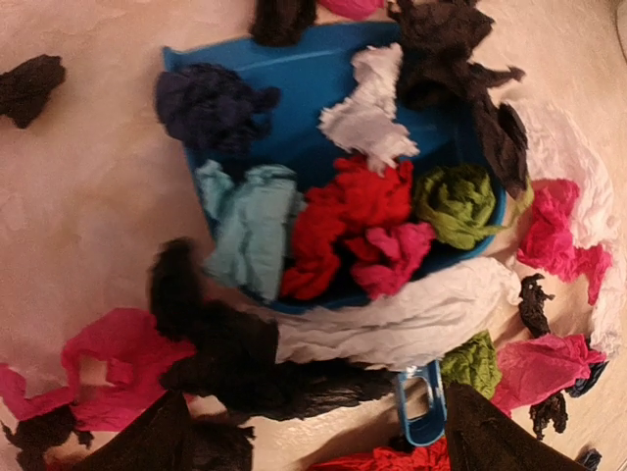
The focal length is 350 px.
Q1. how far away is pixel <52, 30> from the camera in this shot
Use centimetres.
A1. I'd estimate 11.5 cm.

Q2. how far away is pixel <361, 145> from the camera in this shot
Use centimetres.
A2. I'd estimate 11.8 cm.

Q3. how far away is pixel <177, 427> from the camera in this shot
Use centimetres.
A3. I'd estimate 8.7 cm.

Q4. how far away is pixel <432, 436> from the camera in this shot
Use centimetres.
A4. I'd estimate 12.6 cm.

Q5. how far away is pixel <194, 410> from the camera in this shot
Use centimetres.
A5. I'd estimate 13.2 cm.

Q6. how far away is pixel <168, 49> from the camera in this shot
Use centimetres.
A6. I'd estimate 11.3 cm.

